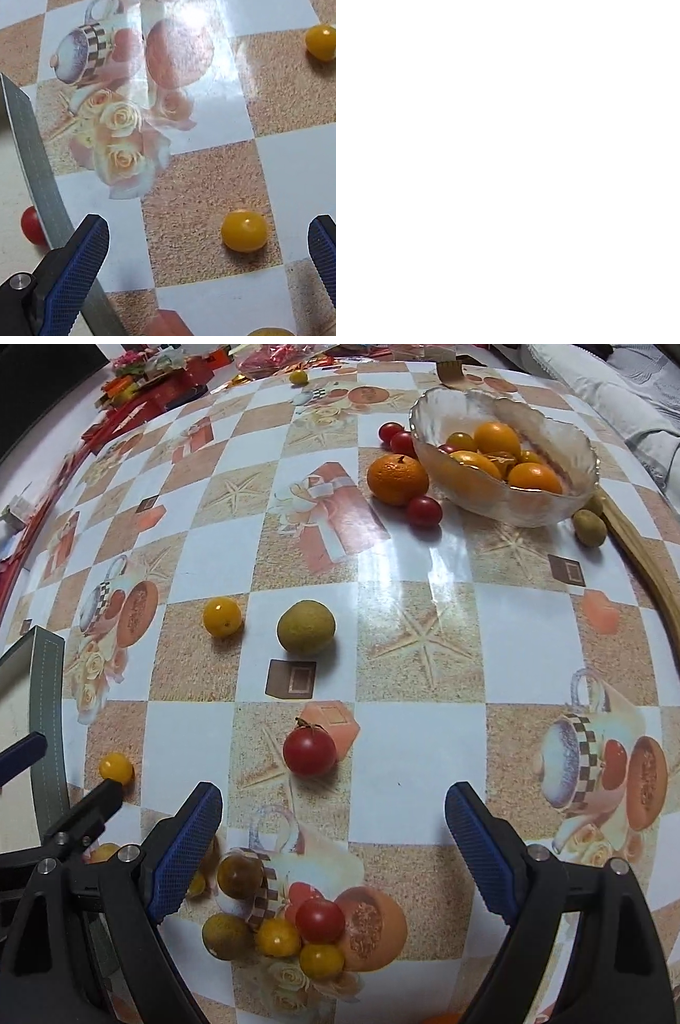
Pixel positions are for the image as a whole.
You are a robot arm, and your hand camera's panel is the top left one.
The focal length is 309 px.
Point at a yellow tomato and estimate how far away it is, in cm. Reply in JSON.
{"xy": [243, 231], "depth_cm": 13.1}
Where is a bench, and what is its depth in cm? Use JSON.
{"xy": [305, 165], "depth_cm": 15.4}
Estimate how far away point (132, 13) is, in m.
0.193
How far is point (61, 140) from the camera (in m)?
0.166
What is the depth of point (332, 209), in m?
0.146
